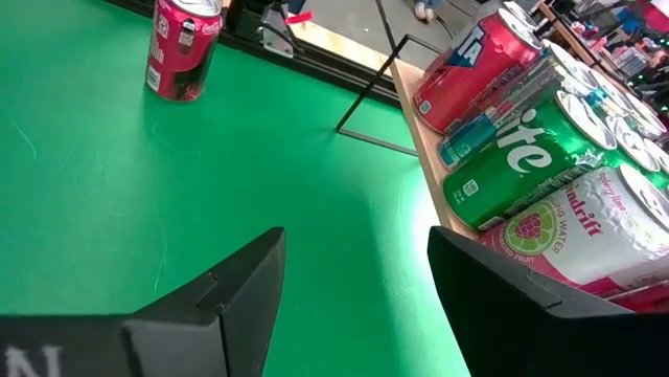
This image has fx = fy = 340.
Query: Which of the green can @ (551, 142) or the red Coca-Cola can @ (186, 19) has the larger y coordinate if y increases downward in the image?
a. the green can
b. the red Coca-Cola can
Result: a.
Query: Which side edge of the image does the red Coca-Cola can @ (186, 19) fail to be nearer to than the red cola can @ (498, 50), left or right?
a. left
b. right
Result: b.
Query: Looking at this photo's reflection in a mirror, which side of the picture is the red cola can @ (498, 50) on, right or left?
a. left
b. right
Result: a.
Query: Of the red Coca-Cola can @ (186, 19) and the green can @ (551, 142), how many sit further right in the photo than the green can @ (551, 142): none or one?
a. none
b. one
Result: a.
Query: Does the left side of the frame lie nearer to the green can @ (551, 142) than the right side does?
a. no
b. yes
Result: a.
